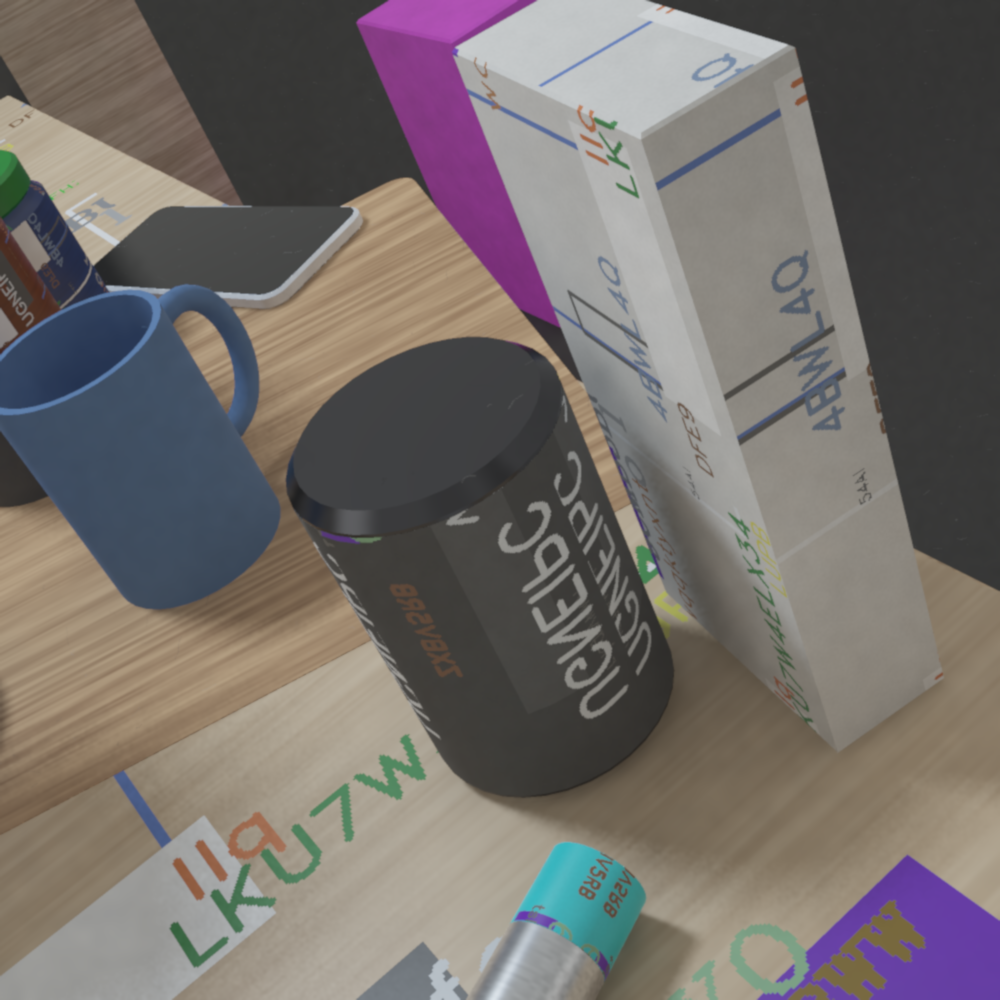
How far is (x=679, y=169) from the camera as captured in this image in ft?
0.859

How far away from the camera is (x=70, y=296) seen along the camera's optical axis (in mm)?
657

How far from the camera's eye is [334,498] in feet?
1.094

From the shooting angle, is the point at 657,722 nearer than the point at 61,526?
Yes

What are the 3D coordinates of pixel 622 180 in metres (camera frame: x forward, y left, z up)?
(0.274, -0.024, 0.063)

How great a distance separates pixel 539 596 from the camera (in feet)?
1.121

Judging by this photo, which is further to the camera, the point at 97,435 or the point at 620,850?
the point at 97,435

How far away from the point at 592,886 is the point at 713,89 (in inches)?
7.21

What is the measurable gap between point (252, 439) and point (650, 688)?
26.0 centimetres

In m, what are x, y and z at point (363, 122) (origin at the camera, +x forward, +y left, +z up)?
(3.279, 0.320, 0.884)

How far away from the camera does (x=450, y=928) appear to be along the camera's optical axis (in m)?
0.366

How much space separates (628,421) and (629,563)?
0.127 ft

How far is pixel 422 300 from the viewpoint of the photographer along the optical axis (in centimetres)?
62.1

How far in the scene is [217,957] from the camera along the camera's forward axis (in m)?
0.386

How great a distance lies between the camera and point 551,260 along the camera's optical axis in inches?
13.53

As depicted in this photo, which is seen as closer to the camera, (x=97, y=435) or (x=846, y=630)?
(x=846, y=630)

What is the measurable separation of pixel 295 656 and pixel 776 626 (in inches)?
7.25
